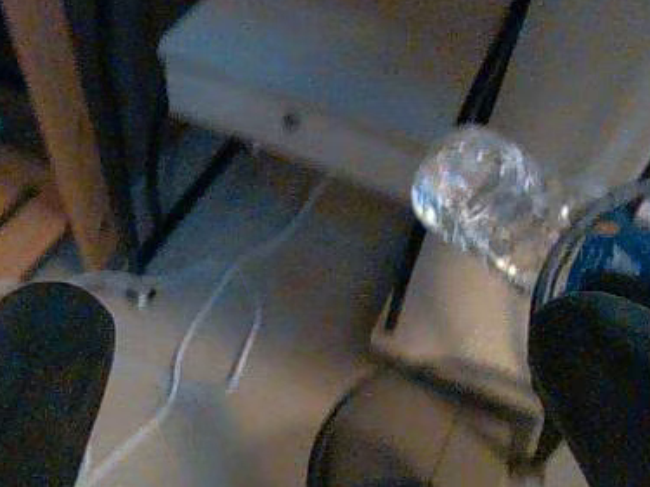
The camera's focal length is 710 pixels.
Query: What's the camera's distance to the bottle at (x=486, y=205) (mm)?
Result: 344 mm or so.
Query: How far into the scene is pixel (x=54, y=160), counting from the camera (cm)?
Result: It's roughly 74.4 cm from the lens.
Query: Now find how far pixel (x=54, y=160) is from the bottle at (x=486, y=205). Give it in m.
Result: It comes to 0.548 m.
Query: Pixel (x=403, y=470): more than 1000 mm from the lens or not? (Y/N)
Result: N
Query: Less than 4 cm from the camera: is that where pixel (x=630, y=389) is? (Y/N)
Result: N
